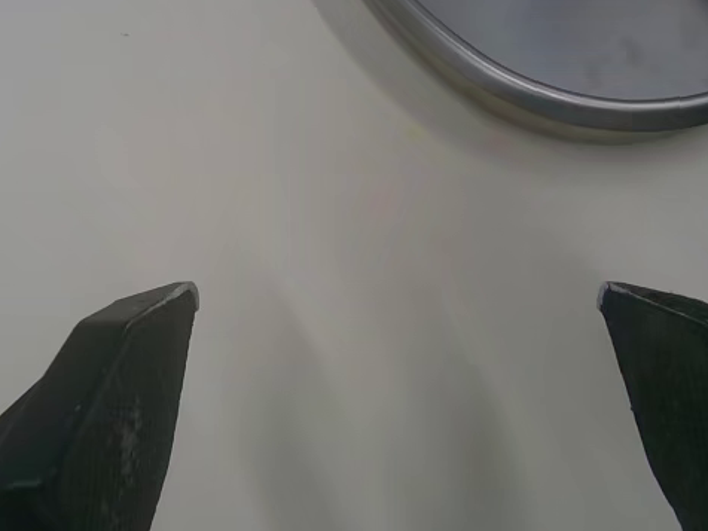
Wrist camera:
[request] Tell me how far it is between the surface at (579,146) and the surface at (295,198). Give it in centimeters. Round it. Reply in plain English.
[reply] The estimated distance from the surface at (295,198) to the surface at (579,146) is 7 cm.
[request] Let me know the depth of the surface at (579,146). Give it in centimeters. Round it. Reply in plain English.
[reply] The z-distance from the camera to the surface at (579,146) is 15 cm.
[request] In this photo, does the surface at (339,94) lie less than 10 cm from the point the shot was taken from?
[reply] no
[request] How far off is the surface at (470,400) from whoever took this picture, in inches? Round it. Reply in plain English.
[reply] In this image, the depth of the surface at (470,400) is roughly 5 in.
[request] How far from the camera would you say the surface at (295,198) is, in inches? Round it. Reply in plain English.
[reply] From the viewpoint of this photo, the surface at (295,198) is 6 in away.
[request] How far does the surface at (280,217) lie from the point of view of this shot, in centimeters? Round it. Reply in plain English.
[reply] From the viewpoint of this photo, the surface at (280,217) is 15 cm away.
